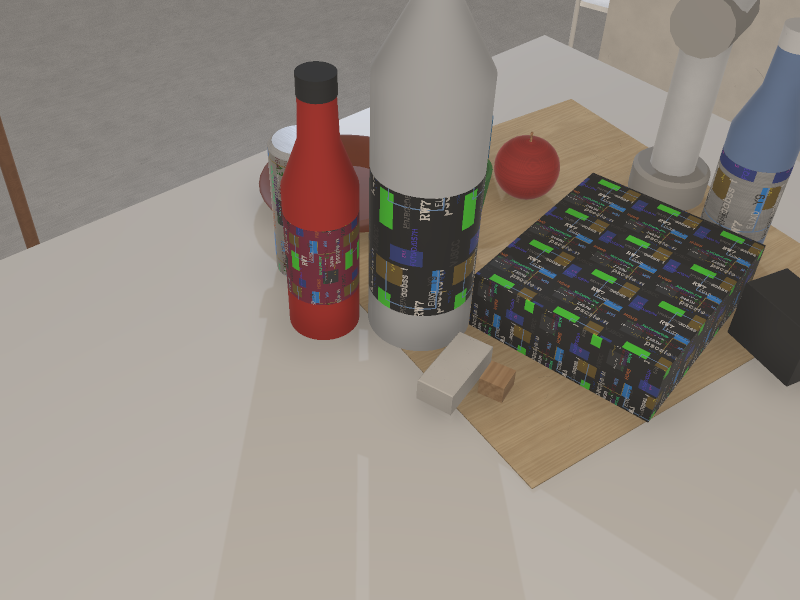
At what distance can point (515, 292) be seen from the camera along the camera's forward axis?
2.290 feet

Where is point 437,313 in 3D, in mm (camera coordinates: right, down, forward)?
(30, 11, 701)

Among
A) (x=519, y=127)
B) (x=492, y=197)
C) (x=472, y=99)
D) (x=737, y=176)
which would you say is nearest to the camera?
(x=472, y=99)

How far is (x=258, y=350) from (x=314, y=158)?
0.181 metres

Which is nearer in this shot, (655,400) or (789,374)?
(655,400)

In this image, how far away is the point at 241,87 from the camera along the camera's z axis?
2.582m

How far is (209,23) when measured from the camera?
289.2cm

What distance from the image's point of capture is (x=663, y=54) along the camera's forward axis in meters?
1.235

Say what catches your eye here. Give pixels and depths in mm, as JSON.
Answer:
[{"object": "bottle", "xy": [320, 212], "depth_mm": 647}]

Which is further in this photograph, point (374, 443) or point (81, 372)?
point (81, 372)

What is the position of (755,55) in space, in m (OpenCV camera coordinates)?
(0.460, -0.316, 1.132)

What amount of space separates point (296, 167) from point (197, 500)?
248mm

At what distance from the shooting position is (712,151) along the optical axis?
97.5 cm

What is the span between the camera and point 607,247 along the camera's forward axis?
2.443 feet

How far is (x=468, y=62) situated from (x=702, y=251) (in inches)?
11.68

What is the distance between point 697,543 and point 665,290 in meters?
0.204

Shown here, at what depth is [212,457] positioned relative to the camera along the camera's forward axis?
2.105ft

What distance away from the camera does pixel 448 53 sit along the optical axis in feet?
1.854
